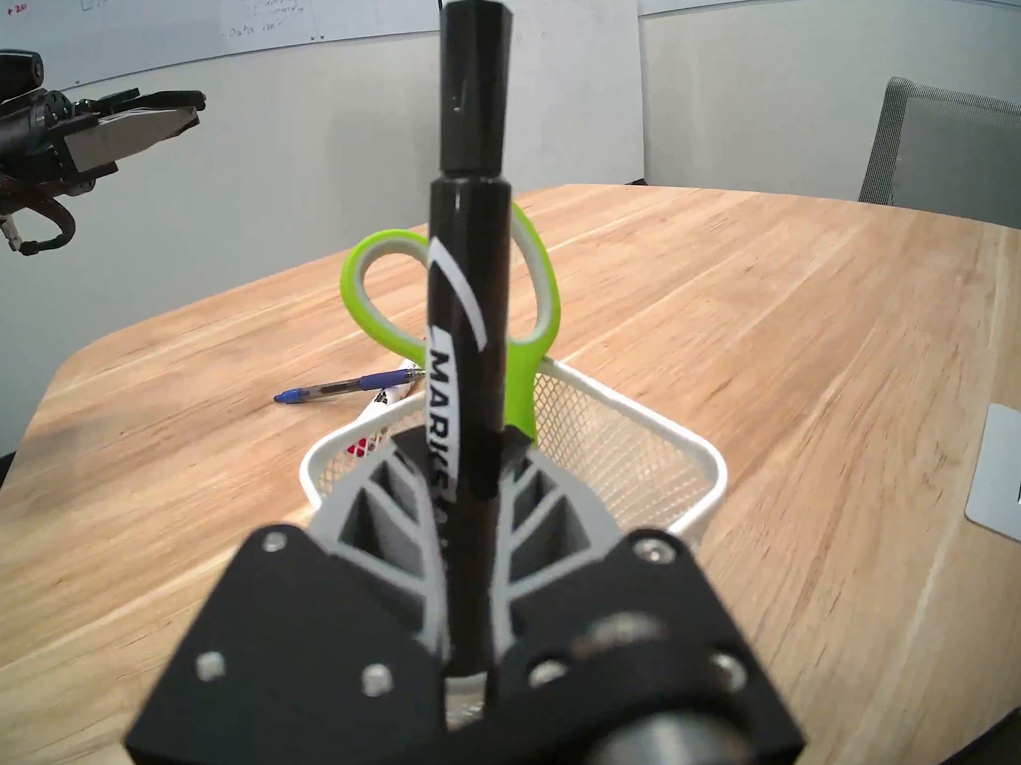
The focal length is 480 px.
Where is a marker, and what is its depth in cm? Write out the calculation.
Position in the image: (471, 213)
Endpoints: (427, 336), (506, 339)
Apparent span = √((506 − 427)² + (339 − 336)²) = 79 px
Physical span ≈ 1.7 cm
Depth = focal length × physical span ÷ apparent span = 480 × 1.7 ÷ 79 = 10.3 cm
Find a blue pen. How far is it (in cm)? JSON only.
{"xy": [400, 377], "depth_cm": 35.3}
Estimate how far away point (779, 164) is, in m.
2.202
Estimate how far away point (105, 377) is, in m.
0.484
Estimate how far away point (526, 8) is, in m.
1.973
